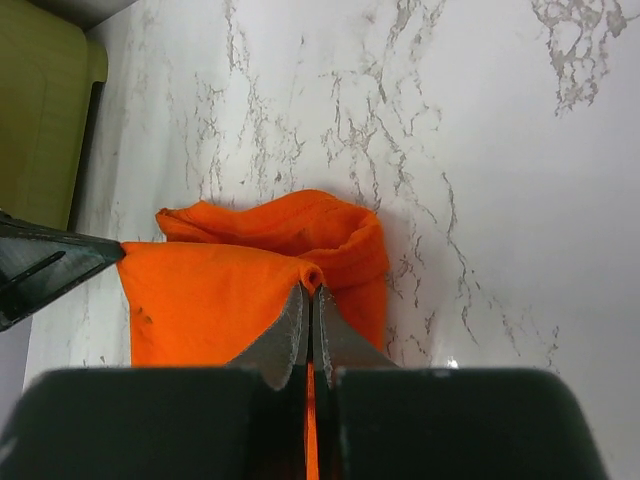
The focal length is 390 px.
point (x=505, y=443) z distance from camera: 3.0 cm
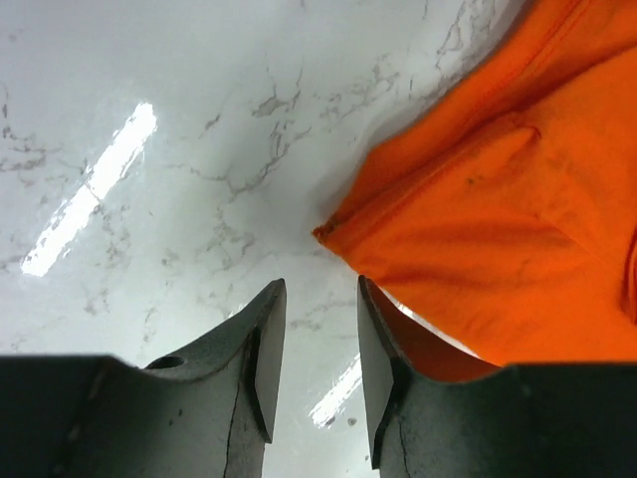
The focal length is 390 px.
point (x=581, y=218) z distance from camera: 18.9 cm
